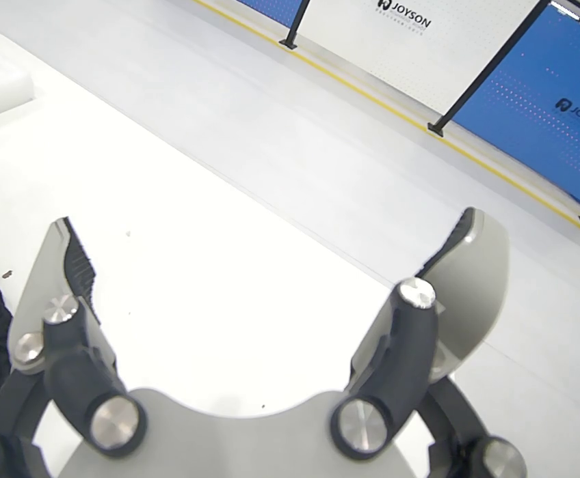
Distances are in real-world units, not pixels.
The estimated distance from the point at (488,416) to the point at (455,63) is 2.23 m.
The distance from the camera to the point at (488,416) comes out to 1.28 m.
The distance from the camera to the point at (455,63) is 2.34 m.
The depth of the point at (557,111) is 2.38 m.
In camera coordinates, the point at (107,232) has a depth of 0.39 m.
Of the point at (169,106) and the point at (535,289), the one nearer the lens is the point at (169,106).
